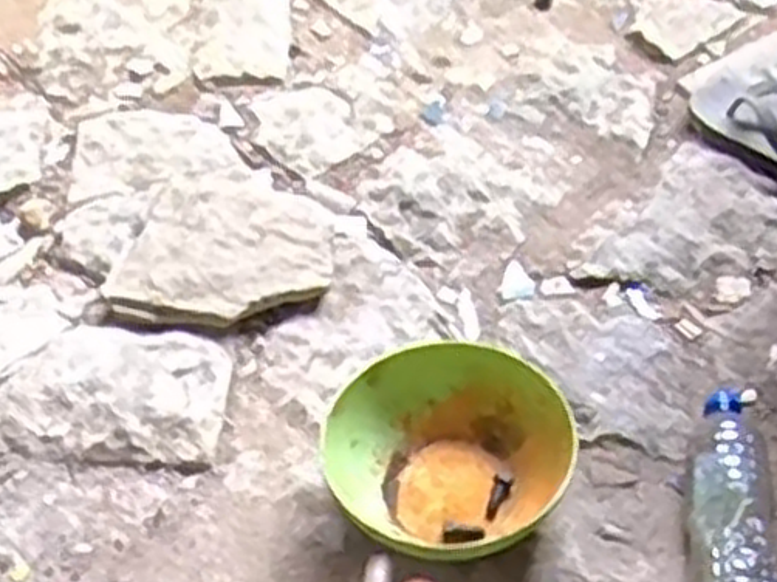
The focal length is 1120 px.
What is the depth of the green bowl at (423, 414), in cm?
89.3
